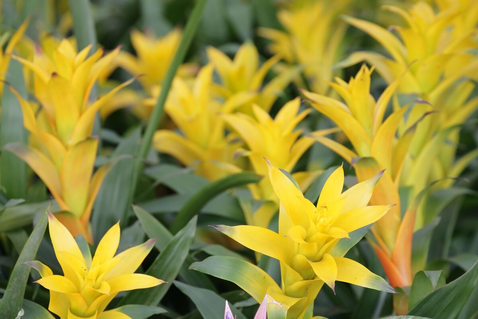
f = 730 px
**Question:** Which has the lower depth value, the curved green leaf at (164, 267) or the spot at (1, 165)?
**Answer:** curved green leaf at (164, 267)

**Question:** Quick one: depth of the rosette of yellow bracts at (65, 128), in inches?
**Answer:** 24.5

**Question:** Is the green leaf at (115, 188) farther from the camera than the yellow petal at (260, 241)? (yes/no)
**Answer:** Yes

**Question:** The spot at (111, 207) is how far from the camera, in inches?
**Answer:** 27.4

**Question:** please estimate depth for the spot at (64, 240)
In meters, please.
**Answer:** 0.542

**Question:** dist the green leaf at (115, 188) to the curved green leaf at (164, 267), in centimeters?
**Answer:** 14.3

